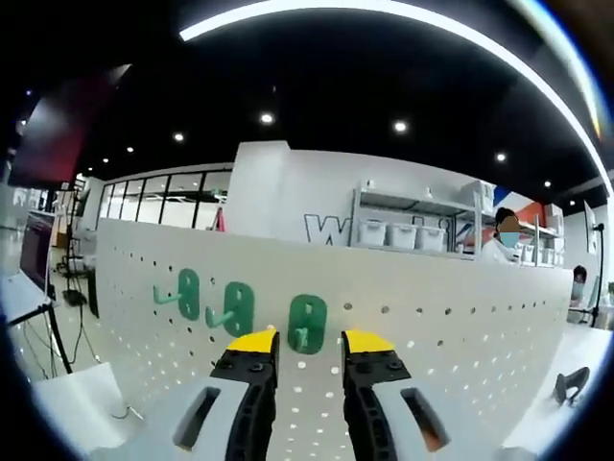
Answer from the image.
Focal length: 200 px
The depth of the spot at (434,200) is 192 cm.
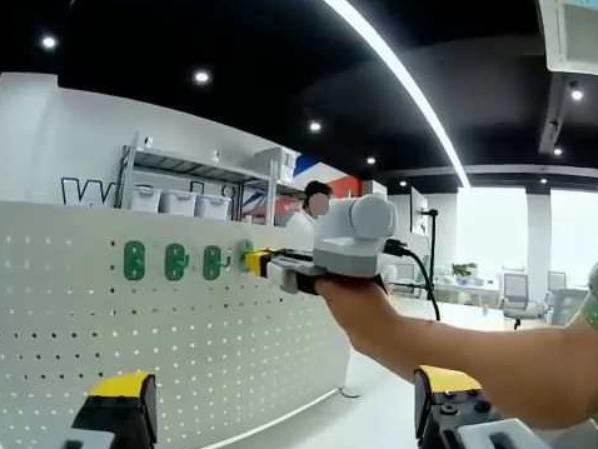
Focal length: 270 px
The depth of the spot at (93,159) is 192 cm.
